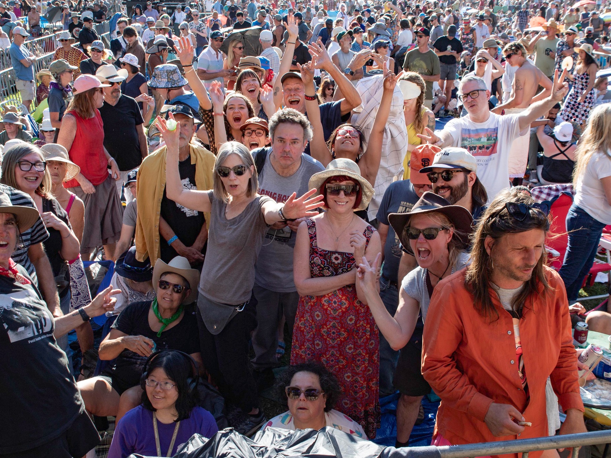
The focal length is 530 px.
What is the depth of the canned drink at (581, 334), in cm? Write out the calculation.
Endpoints: (582, 320), (578, 345)
True span ≈ 14.9 cm
Span in pixels = √((582 − 578)² + (345 − 320)²) = 25 px
Distance from the camera = focal length × true span ÷ span in pixels = 530 × 14.9 ÷ 25 = 315.9 cm
